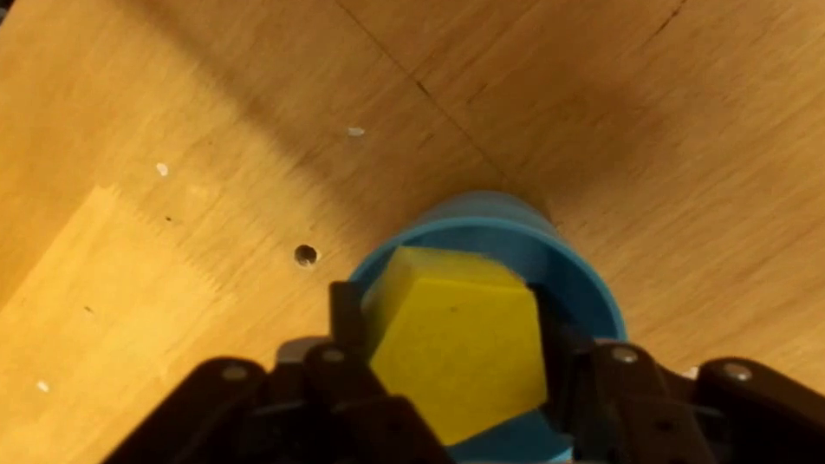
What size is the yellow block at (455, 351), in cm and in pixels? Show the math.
True size ≈ 4.5 cm
Endpoints: (445, 250), (464, 438)
Apparent size = sqrt((464 - 445)^2 + (438 - 250)^2) = 189 px
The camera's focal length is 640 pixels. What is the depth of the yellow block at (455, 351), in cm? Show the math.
Depth = focal length * true size / apparent size = 640 * 4.5 / 189 = 15.2 cm
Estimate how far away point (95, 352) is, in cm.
30.9
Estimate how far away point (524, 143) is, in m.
0.225
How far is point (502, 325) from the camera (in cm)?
14.2
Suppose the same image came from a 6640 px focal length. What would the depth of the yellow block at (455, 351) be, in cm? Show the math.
Depth = focal length * true size / apparent size = 6640 * 4.5 / 189 = 158.1 cm
